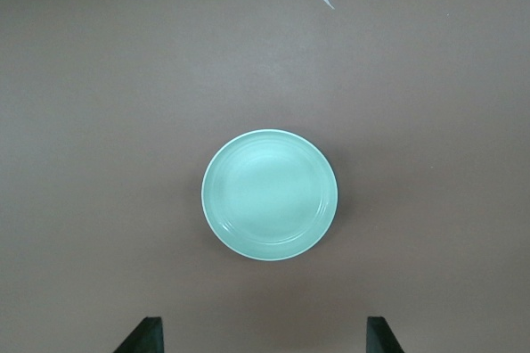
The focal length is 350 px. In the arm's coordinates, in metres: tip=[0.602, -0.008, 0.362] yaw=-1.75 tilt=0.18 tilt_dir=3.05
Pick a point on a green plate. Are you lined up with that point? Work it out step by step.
Green plate: at (270, 194)
Where the gripper would land: (276, 170)
Error right in the image: about -0.010 m
Error up in the image: about -0.037 m
Image right, in the arm's axes = (cos(yaw), sin(yaw)) = (cos(-1.75), sin(-1.75)) = (-0.178, -0.984)
Image up, in the arm's axes = (-sin(yaw), cos(yaw)) = (0.984, -0.178)
Move = error right * image right + error up * image up = -0.010 * (-0.178, -0.984) + (-0.037) * (0.984, -0.178) = (-0.035, 0.016) m
New position = tip + move = (0.602, -0.008) + (-0.035, 0.016) = (0.567, 0.008) m
Length of the move = sqrt((-0.035)^2 + 0.016^2) = 0.038 m
Lined up (within 0.02 m)? 0.038 >= 0.02, so no
